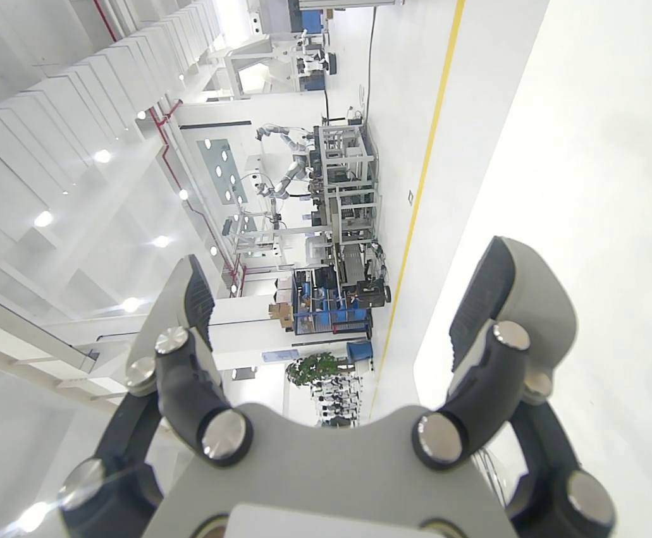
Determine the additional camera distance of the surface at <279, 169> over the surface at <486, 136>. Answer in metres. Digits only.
4.93
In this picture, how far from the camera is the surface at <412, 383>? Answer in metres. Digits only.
3.51
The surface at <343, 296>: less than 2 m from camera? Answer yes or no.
no
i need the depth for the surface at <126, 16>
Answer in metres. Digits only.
4.13
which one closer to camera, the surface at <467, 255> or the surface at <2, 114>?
surface at <467, 255>
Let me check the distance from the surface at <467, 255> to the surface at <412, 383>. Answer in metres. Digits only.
3.45
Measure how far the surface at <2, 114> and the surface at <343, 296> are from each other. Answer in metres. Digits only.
4.87
